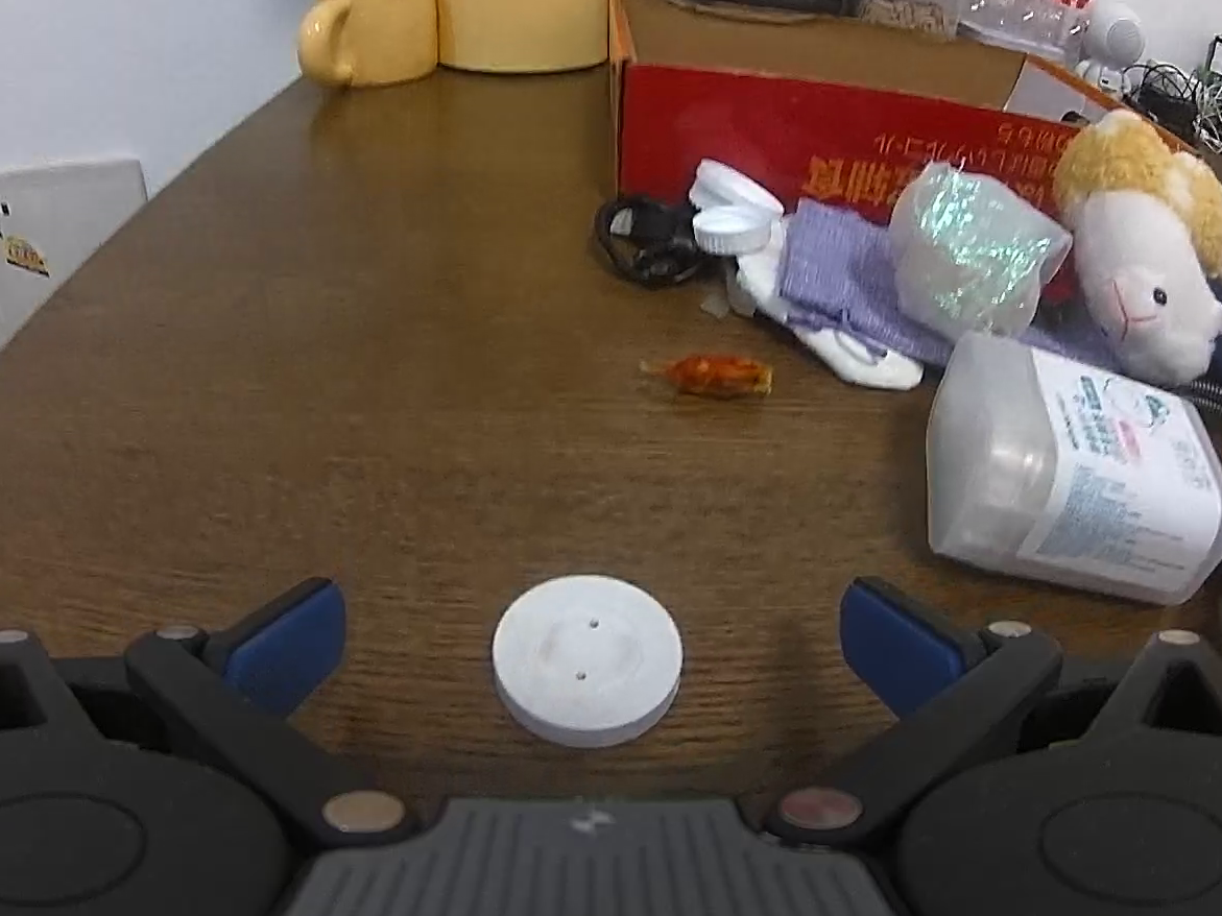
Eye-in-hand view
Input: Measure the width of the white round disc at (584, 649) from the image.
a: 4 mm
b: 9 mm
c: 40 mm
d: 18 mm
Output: c
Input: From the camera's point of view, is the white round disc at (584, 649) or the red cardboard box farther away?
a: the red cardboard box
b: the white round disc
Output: a
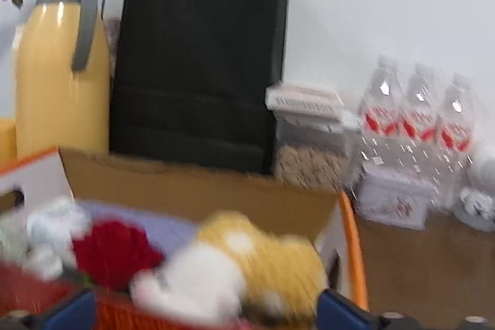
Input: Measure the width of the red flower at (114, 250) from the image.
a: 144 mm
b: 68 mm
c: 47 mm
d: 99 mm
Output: c
